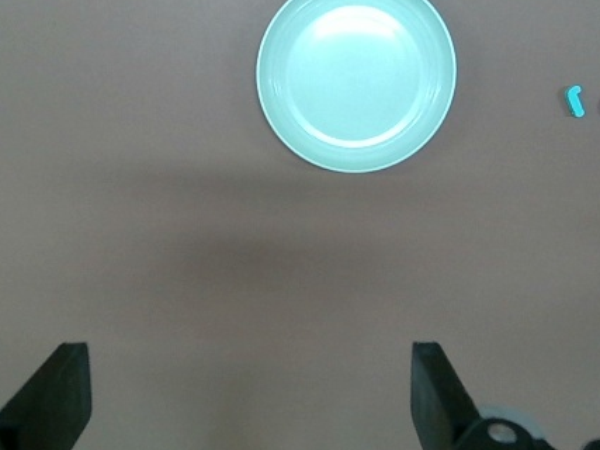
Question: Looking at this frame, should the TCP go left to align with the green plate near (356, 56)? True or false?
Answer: false

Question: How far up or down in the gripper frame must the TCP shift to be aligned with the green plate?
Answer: 120 millimetres up

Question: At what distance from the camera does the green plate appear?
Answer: 556 millimetres

